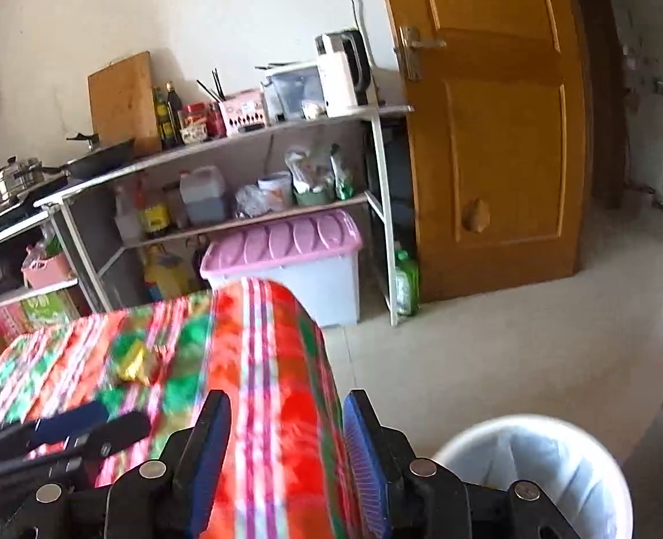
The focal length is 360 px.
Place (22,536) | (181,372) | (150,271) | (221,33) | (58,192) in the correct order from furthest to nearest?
(150,271)
(221,33)
(58,192)
(181,372)
(22,536)

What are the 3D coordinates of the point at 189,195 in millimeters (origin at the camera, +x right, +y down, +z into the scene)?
(-518, -286, 1243)

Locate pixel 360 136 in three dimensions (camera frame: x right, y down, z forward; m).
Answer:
(0.123, -0.522, 1.337)

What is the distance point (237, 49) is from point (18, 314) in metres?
1.423

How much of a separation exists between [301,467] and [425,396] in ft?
2.524

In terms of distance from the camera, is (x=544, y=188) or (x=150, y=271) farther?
(x=150, y=271)

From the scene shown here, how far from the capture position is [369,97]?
88.6cm

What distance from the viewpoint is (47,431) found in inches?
5.84

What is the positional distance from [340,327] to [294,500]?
1037 mm

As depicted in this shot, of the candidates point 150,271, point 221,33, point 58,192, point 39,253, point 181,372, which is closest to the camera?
point 181,372

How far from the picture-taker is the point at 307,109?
39.15 inches

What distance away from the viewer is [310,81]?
105.5cm

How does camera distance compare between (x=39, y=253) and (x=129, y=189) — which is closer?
(x=39, y=253)

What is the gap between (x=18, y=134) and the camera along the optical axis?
1.096 metres

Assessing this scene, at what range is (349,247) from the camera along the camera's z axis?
111.2cm

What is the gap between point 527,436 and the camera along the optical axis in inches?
12.76

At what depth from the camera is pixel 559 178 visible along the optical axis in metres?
1.154

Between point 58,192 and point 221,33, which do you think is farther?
point 221,33

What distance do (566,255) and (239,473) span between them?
5.012 feet

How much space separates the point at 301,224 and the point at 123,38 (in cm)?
110.7

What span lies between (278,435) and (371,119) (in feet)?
2.831

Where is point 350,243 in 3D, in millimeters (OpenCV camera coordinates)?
(61, -83, 1131)

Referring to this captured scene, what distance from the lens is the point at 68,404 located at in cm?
35.5
